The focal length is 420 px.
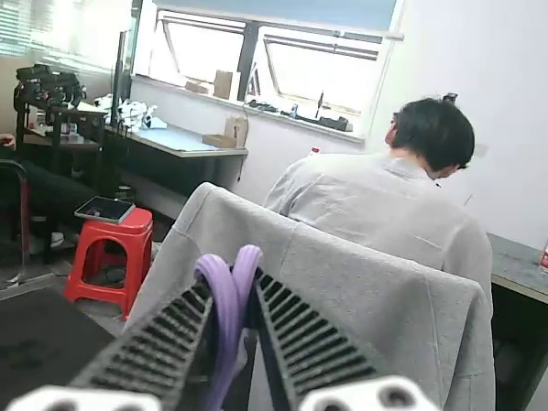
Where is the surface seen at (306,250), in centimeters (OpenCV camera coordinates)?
(4.7, 6.4, 59.5)

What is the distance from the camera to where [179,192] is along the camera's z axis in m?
2.619

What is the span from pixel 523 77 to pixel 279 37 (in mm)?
1419

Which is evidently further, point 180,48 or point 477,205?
point 180,48

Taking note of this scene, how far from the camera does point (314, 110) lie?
258.6 cm

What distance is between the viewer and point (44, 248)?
79.46 inches

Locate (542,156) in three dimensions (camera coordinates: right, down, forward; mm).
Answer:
(1219, -221, 1902)

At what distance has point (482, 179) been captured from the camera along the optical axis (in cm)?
203.5

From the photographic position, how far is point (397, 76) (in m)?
2.261

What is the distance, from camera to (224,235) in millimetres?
643

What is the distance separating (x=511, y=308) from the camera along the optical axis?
5.376 ft

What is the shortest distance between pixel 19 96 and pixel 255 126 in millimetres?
1339

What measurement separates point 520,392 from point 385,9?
193.1 cm

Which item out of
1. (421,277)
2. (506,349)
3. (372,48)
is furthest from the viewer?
(372,48)

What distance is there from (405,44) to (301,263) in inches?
78.52

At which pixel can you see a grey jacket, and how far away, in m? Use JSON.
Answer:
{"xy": [347, 275], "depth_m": 0.574}

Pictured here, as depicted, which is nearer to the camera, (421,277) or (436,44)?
(421,277)

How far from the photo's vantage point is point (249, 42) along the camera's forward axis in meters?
2.739
